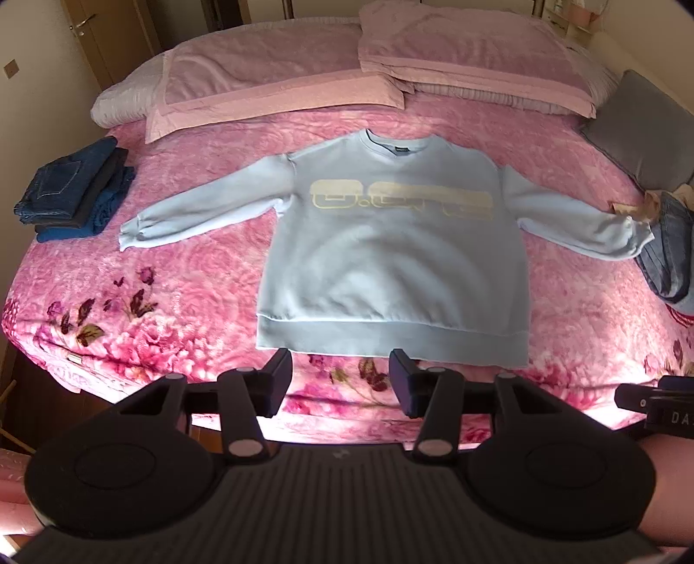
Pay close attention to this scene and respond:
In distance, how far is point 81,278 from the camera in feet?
1.836

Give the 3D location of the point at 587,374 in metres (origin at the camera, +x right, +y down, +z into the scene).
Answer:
(0.419, 0.164, 0.411)

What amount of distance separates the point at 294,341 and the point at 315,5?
7.673 ft

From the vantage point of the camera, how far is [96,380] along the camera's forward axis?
0.485 m

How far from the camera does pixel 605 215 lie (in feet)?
1.906

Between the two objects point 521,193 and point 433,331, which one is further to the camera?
point 521,193

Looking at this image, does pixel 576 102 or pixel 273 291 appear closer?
pixel 273 291

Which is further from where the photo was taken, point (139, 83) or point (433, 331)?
point (139, 83)

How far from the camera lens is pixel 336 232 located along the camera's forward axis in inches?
22.97

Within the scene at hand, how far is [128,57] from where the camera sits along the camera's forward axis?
154.4 cm

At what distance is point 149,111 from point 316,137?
21.74 inches

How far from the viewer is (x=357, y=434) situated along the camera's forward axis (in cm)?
43.7

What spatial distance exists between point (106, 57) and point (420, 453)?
8.288ft

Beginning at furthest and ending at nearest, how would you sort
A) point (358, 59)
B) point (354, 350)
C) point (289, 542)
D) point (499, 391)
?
point (358, 59), point (354, 350), point (499, 391), point (289, 542)

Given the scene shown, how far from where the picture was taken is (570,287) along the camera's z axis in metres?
0.503

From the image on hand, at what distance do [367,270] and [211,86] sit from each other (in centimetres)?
71.3

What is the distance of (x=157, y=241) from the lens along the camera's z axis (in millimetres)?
598

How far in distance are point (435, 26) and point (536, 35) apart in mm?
365

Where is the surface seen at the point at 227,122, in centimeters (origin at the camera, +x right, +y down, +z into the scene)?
(-33.9, -46.4, 83.9)

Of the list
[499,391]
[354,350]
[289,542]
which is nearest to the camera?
[289,542]

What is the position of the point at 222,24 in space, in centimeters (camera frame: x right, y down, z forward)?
(-136.4, -292.8, 267.1)

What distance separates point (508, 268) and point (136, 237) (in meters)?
0.758

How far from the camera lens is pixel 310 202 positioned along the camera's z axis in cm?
63.5
